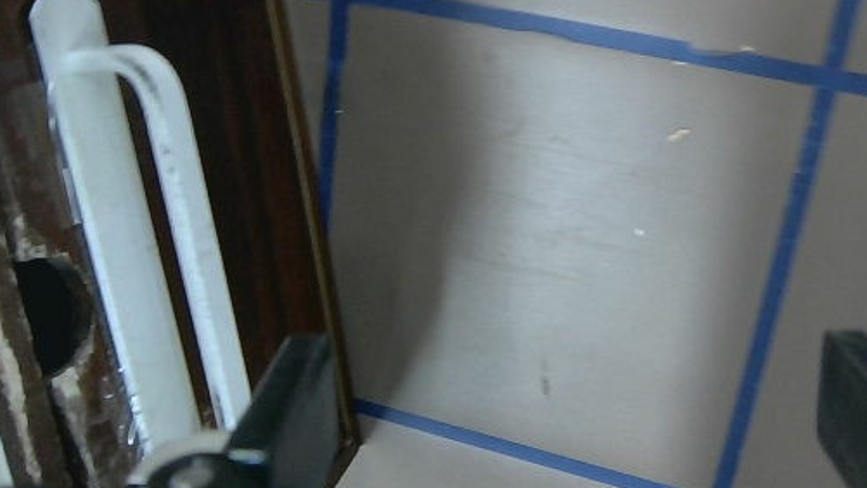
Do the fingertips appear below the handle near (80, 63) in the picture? Yes.
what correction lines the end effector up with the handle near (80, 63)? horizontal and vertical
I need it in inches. Centering the claw on the handle means moving it 6.0 inches left and 1.8 inches up.
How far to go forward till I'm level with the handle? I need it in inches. Measured along the approach axis, the fingertips are short of the handle by 4.3 inches.
